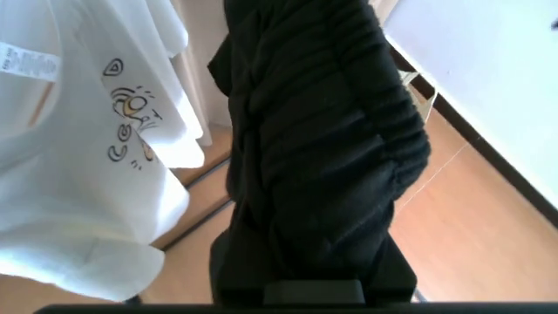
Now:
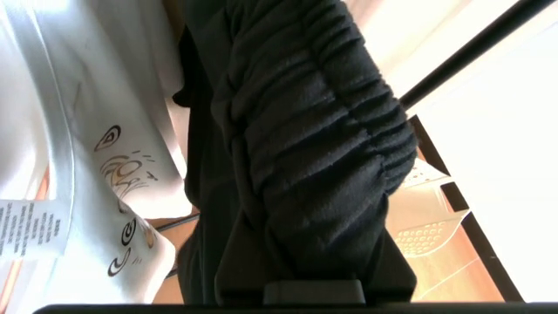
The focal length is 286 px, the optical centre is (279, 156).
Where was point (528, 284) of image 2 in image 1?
[512, 150]
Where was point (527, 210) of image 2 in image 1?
[494, 83]
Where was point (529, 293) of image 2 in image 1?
[514, 157]
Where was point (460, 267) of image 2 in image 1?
[452, 154]
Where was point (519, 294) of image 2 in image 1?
[507, 161]
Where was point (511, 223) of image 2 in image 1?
[485, 100]
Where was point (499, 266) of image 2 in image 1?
[485, 143]
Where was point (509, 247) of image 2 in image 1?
[489, 122]
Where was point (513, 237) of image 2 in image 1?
[490, 112]
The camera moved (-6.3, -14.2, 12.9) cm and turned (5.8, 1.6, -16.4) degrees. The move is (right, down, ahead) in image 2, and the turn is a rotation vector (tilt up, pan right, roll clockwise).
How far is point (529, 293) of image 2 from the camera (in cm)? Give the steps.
Same point in image 1: (514, 157)
Lens distortion: small
Corrected for the turn = (514, 157) rotated by (-5.8, -1.6, 16.4) degrees = (491, 250)
Shift in y = 250 - 293 = -43 px
Pixels from centre = 250 - 156 = 94 px
Depth = (focal length × move down - pixels from centre × move ahead) / shift = (286 × (-14.2) - 94 × 12.9) / (-43) = (-4061.2 - 1212.6) / (-43) = -5273.8 / (-43) = 122.6 cm
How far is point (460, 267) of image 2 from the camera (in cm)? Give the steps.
Same point in image 1: (452, 154)
Lens distortion: small
Corrected for the turn = (452, 154) rotated by (-5.8, -1.6, 16.4) degrees = (433, 230)
Shift in y = 230 - 267 = -37 px
Pixels from centre = 230 - 156 = 74 px
Depth = (focal length × move down - pixels from centre × move ahead) / shift = (286 × (-14.2) - 74 × 12.9) / (-37) = (-4061.2 - 954.6) / (-37) = -5015.8 / (-37) = 135.6 cm
